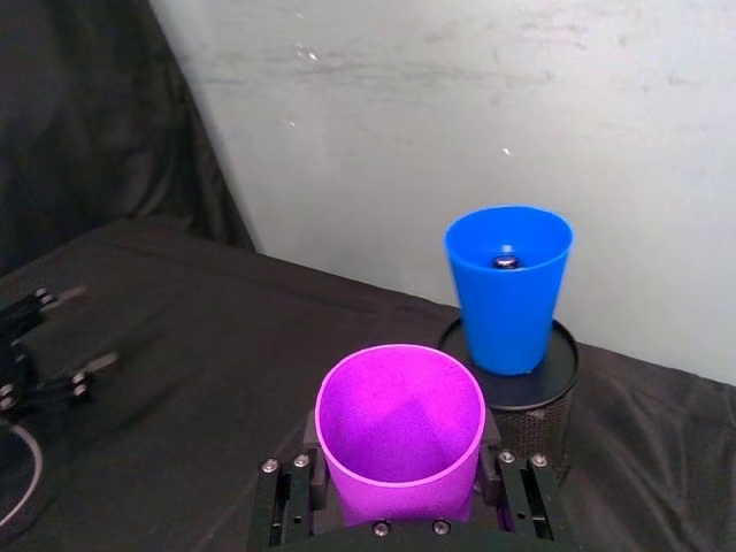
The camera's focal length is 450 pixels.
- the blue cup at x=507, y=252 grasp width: 2.1 in
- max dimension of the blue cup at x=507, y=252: 3.8 in
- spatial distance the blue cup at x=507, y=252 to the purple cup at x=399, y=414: 6.4 in
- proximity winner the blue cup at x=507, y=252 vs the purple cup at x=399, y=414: the purple cup
